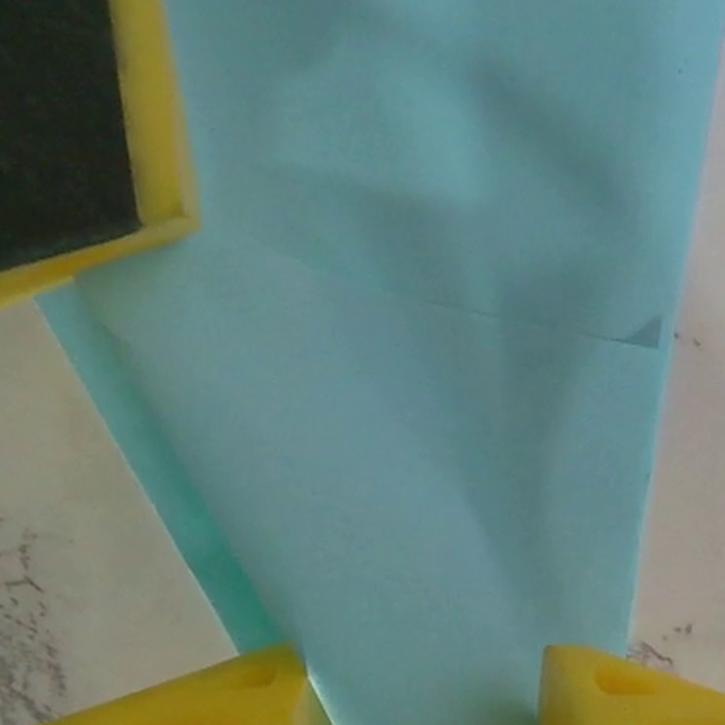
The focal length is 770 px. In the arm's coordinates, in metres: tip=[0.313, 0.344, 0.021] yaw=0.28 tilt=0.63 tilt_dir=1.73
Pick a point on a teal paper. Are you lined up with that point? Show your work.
Teal paper: pixel (394, 365)
Where the gripper would land if lowered vertically: (437, 674)
Offset right in the image ≈ -0.006 m
Offset up in the image ≈ 0.039 m
Image right, in the arm's axes = (cos(yaw), sin(yaw)) = (cos(0.28), sin(0.28)) = (0.961, 0.276)
Image up, in the arm's axes = (-sin(yaw), cos(yaw)) = (-0.276, 0.961)
Move = offset right × image right + offset up × image up = -0.006 × (0.961, 0.276) + 0.039 × (-0.276, 0.961) = (-0.017, 0.036) m
Goal = tip + move = (0.313, 0.344) + (-0.017, 0.036) = (0.296, 0.380) m
Distance to move = √((-0.017)² + 0.036²) = 0.040 m
Lined up (within 0.02 m)? 0.040 ≥ 0.02, so no
